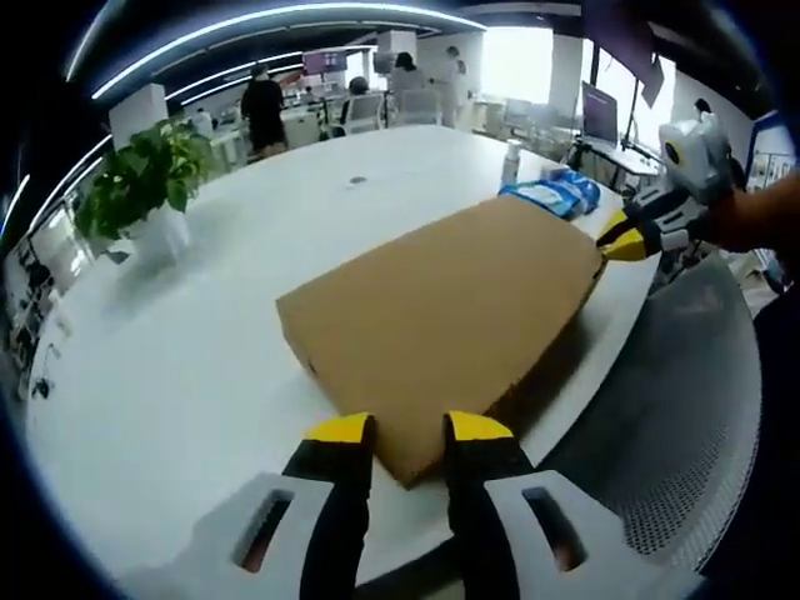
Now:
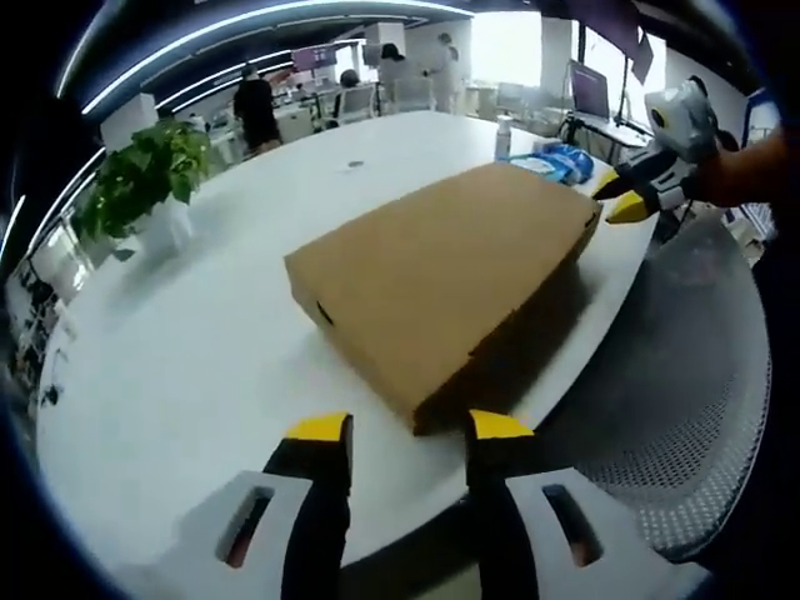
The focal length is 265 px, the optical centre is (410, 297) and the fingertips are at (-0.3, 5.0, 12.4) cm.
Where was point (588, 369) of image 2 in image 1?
[585, 413]
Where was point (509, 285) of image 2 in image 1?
[512, 345]
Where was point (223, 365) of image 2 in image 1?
[214, 393]
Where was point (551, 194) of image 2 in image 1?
[560, 236]
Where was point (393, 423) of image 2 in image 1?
[384, 473]
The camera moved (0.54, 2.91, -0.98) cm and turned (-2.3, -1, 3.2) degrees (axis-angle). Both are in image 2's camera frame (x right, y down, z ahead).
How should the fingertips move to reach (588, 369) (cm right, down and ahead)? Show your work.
In image 1: (585, 413)
Lens distortion: too large to triangulate
Depth ≈ 20.8 cm
Right of the camera ≈ 17.4 cm
Down from the camera ≈ 7.0 cm
Offset = (right, down, depth) - fingertips = (17.4, 7.0, 20.8) - (-0.3, 5.0, 12.4) = (17.7, 2.0, 8.4) cm
Is that point where the fingertips would close? no
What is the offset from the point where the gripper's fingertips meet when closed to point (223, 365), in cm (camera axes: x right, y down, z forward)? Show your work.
In image 1: (214, 393)
Lens distortion: too large to triangulate
Depth ≈ 23.0 cm
Right of the camera ≈ -20.5 cm
Down from the camera ≈ 7.5 cm
Offset = (right, down, depth) - fingertips = (-20.5, 7.5, 23.0) - (-0.3, 5.0, 12.4) = (-20.2, 2.5, 10.6) cm
Is that point where the fingertips would close? no
